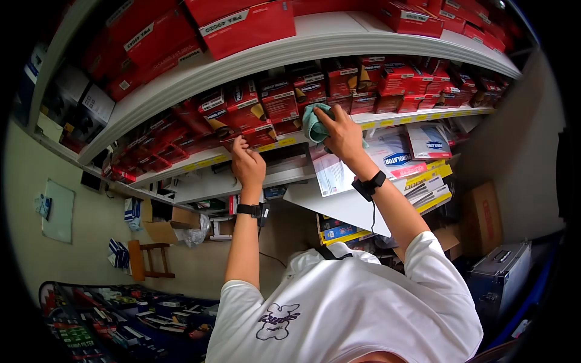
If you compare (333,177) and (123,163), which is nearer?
(123,163)

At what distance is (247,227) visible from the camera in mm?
441

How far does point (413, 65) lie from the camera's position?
1.168ft

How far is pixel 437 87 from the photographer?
0.375 metres

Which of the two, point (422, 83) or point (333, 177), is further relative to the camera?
point (333, 177)

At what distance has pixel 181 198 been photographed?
2.961 feet

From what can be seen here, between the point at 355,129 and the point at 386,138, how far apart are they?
1.681 feet

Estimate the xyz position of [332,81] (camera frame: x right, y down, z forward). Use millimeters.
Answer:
(107, -218, 388)

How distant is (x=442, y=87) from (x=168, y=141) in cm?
84.3

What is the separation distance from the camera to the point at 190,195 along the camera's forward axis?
917mm

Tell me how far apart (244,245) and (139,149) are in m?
0.421

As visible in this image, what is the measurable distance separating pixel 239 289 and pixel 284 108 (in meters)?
0.419

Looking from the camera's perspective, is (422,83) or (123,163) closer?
(422,83)

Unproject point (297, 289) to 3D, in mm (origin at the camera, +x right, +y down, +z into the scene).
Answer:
(20, 229, 321)

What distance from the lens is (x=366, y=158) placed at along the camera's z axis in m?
0.406

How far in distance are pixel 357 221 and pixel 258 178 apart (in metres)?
0.581

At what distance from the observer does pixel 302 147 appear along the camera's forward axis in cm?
74.0

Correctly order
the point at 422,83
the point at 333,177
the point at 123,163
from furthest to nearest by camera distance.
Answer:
the point at 333,177
the point at 123,163
the point at 422,83

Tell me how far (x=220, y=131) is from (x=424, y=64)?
0.586 metres

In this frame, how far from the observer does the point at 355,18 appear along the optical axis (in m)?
0.255

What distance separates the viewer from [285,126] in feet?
1.636

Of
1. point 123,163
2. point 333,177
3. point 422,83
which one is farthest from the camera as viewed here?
point 333,177

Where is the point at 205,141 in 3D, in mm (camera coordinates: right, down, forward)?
(-241, -97, 504)
